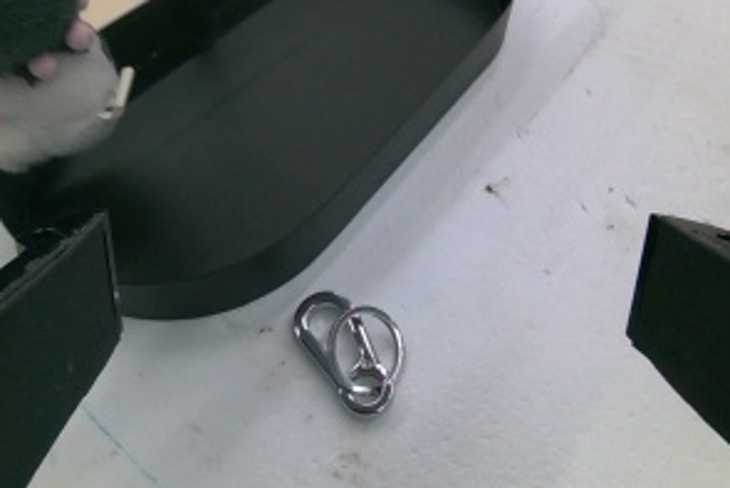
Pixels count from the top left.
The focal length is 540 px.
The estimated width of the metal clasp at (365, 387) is 3.1 cm.
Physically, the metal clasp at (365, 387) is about 4.5 cm in length.
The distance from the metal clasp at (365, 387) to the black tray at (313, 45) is 19.0 cm.
